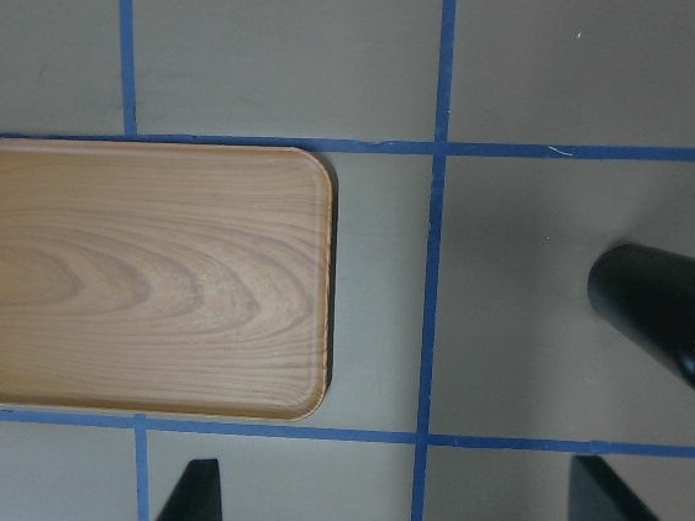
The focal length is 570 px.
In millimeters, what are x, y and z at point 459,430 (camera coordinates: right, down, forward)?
(94, 143, 480)

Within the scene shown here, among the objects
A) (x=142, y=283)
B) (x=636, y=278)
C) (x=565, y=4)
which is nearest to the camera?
(x=636, y=278)

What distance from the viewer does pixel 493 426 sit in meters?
0.48

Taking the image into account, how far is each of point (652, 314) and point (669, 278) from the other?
2.5 centimetres

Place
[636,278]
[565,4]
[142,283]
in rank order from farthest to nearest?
1. [142,283]
2. [565,4]
3. [636,278]

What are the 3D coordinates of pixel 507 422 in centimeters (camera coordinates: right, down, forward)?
(13.4, 13.6, 47.6)

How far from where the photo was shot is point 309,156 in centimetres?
44.3

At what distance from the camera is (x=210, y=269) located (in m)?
0.47

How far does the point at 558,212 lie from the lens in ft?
1.47

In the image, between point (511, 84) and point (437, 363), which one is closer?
point (511, 84)

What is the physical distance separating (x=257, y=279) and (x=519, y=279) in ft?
0.69

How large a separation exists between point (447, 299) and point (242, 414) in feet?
0.65

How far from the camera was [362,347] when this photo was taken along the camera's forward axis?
18.60 inches

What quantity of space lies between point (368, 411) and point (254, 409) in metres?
0.10

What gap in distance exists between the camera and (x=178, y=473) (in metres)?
0.50

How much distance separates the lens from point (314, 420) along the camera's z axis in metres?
0.48

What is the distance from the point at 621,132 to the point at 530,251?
0.11 m

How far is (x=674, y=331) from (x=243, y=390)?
1.062 ft

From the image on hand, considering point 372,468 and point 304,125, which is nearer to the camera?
point 304,125

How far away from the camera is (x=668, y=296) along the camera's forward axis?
337 mm

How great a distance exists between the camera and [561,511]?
0.49 m

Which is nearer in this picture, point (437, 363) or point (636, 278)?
point (636, 278)

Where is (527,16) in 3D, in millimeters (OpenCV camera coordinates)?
(133, -180, 425)
